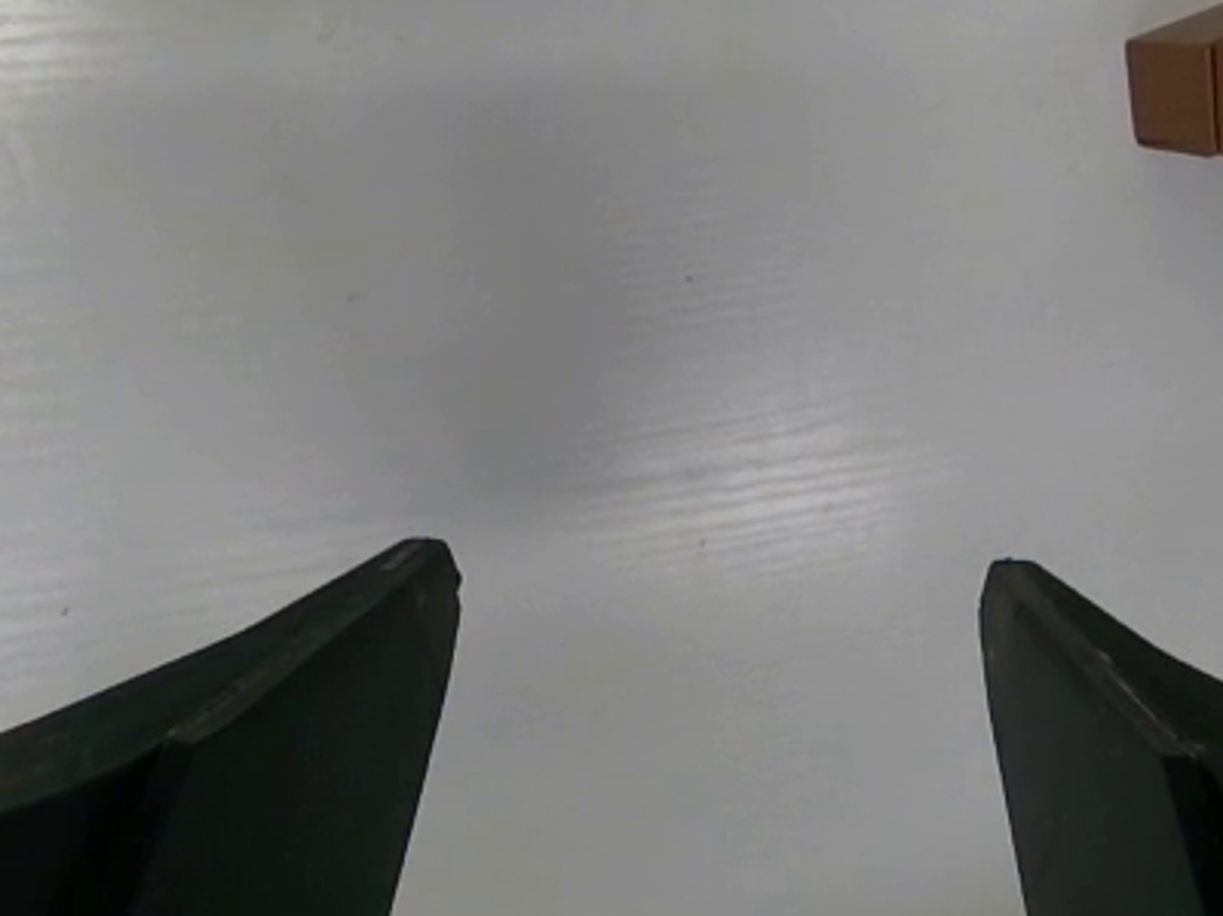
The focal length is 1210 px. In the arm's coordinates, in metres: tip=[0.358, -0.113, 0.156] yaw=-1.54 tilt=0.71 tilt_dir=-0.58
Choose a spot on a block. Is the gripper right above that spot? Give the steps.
Block: at (1172, 68)
Spot straight below the gripper: (452, 333)
Error right in the image: about 0.189 m
Error up in the image: about 0.058 m
Image right, in the arm's axes = (cos(yaw), sin(yaw)) = (cos(-1.54), sin(-1.54)) = (0.031, -1.000)
Image up, in the arm's axes = (-sin(yaw), cos(yaw)) = (1.000, 0.031)
Move = error right * image right + error up * image up = 0.189 * (0.031, -1.000) + 0.058 * (1.000, 0.031) = (0.064, -0.187) m
Target = tip + move = (0.358, -0.113) + (0.064, -0.187) = (0.422, -0.300) m
Length of the move = sqrt(0.064^2 + (-0.187)^2) = 0.198 m
Lined up (within 0.02 m)? 0.198 >= 0.02, so no
